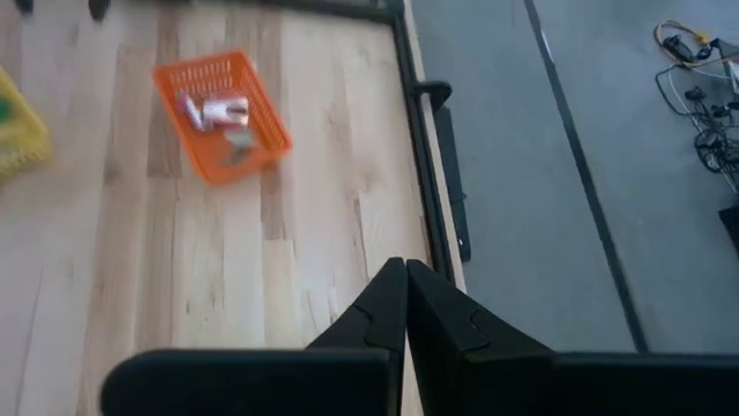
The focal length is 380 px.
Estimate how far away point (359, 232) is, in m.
0.504
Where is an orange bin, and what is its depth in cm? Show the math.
Location: (216, 74)
Edge pixels: (178, 132), (264, 90)
Apparent span = sqrt((264 - 178)^2 + (132 - 90)^2) = 96 px
Real span: about 12.1 cm
Distance from the camera = focal length * real span / apparent span = 380 * 12.1 / 96 = 47.9 cm
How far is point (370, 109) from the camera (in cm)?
57.7
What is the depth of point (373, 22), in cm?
64.0
